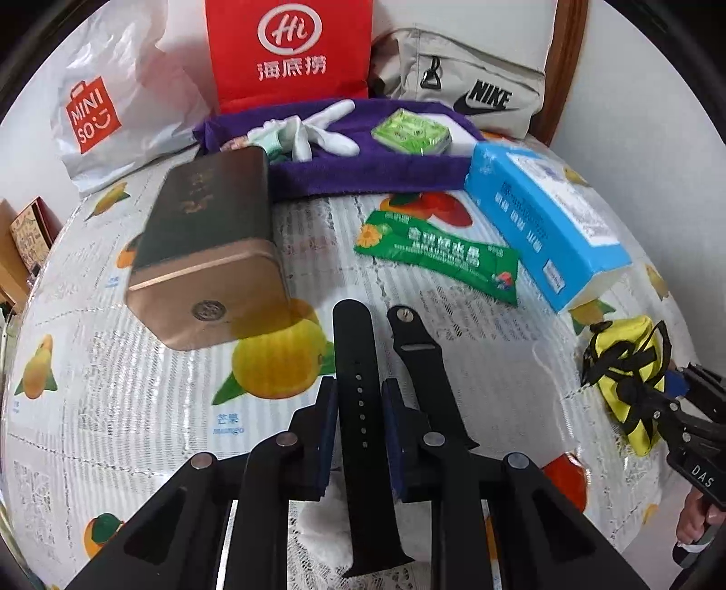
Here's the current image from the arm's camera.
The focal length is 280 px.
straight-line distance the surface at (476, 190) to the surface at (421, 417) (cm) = 22.4
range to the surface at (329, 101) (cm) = 30.1
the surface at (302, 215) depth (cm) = 20.9
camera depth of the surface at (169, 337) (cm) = 12.7
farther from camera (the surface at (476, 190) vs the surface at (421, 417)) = surface at (476, 190)
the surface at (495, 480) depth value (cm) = 6.1
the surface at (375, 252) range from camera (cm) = 18.6
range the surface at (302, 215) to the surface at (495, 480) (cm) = 21.1
